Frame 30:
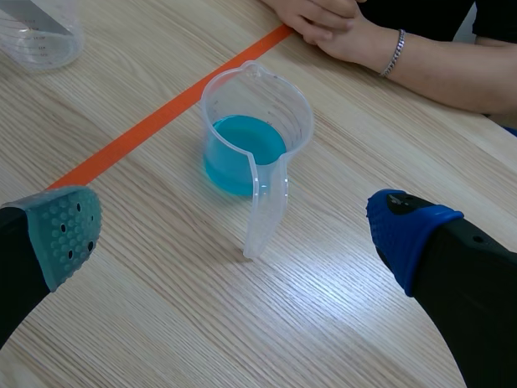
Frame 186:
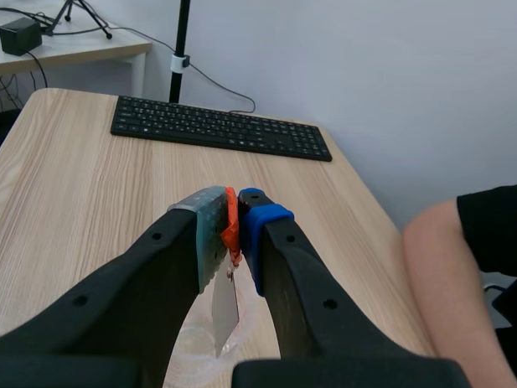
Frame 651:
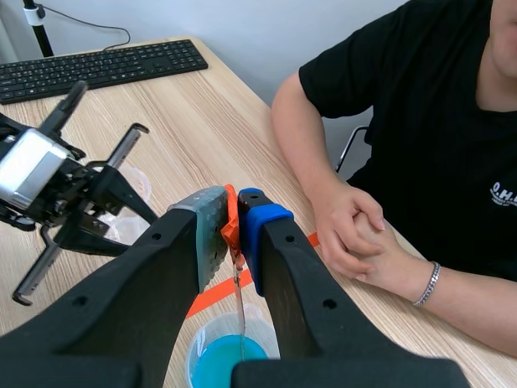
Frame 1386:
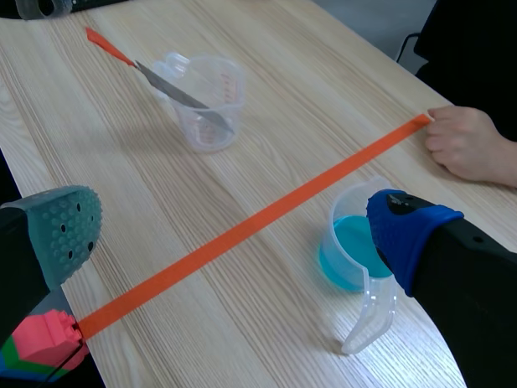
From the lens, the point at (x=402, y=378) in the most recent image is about thirty-one centimetres away.
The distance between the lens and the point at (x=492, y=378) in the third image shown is forty centimetres.
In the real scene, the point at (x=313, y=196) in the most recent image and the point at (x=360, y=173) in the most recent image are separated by eight centimetres, point to point.
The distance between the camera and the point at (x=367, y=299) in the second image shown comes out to forty-two centimetres.
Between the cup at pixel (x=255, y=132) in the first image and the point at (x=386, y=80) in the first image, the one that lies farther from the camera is the point at (x=386, y=80) in the first image.
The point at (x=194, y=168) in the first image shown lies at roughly thirty-three centimetres from the camera.
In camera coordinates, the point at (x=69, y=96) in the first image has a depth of thirty-three centimetres.
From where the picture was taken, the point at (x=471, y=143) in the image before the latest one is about forty-eight centimetres away.
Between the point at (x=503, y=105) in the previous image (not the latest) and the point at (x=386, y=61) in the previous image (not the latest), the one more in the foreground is the point at (x=503, y=105) in the previous image (not the latest).
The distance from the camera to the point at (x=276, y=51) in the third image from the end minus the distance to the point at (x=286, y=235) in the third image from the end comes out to sixty-seven centimetres.
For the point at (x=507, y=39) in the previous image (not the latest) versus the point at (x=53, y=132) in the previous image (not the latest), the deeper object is the point at (x=507, y=39) in the previous image (not the latest).
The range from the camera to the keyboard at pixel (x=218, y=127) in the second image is sixty-three centimetres.
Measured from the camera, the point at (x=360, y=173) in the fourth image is forty-three centimetres away.
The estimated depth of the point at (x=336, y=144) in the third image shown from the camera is ninety-one centimetres.
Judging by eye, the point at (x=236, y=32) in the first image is forty-four centimetres from the camera.
